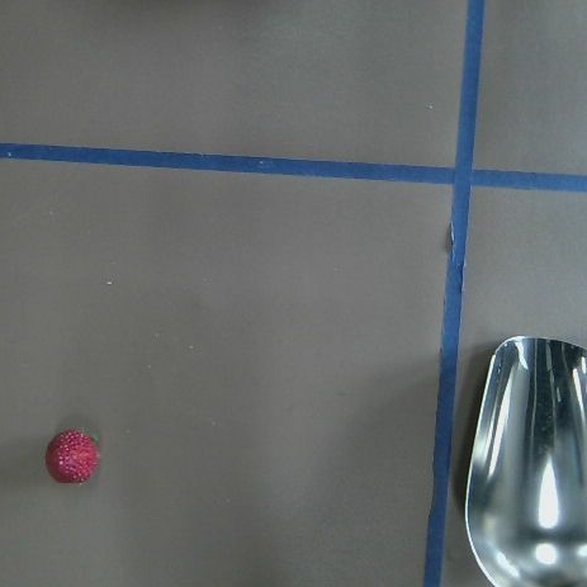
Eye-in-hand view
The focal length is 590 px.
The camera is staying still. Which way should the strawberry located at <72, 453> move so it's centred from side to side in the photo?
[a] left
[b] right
b
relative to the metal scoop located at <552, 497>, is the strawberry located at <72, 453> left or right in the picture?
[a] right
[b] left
b
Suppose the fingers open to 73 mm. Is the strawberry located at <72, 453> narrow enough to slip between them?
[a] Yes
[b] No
a
